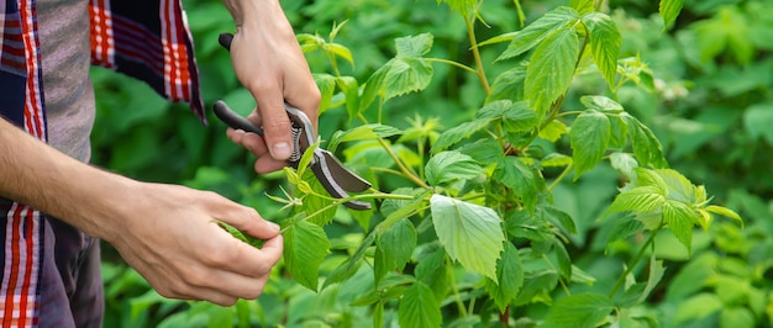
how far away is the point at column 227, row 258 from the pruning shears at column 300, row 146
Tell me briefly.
Roughly 0.27 m.
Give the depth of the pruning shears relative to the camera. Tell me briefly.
It's 1.62 m away.
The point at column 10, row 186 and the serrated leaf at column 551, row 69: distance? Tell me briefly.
I'd say 0.47 m.
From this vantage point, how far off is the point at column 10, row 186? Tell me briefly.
Somewhere near 1.41 m.
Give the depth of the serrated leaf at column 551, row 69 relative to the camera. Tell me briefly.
Close to 1.47 m.
